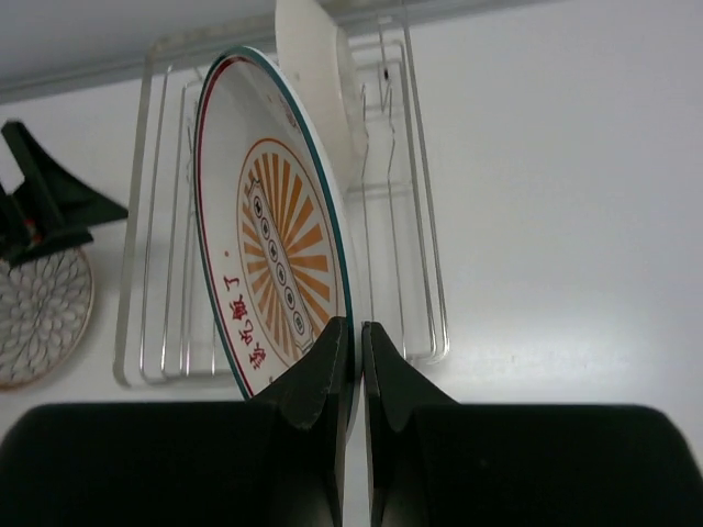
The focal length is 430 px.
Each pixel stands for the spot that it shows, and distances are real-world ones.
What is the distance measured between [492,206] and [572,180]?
0.091 meters

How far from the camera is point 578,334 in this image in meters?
0.424

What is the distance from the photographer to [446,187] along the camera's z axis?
19.46 inches

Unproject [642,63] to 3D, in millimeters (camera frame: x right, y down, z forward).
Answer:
(326, -237, 493)

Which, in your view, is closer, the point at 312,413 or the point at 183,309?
the point at 312,413

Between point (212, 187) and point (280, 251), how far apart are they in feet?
0.218

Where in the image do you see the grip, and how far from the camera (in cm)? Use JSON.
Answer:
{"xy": [313, 384], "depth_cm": 9.0}

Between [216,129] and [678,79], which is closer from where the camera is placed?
[216,129]

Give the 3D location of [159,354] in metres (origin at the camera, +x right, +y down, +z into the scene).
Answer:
(-0.236, 0.101, 0.507)

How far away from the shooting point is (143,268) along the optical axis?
545mm

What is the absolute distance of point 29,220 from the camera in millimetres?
376

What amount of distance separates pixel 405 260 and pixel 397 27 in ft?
1.081

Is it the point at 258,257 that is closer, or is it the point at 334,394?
the point at 334,394

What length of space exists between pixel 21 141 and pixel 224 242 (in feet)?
0.809

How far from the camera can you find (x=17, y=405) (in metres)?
0.525

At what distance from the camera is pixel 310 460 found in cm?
6.2

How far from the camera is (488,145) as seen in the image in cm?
50.0

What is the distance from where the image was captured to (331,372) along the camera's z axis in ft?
0.315
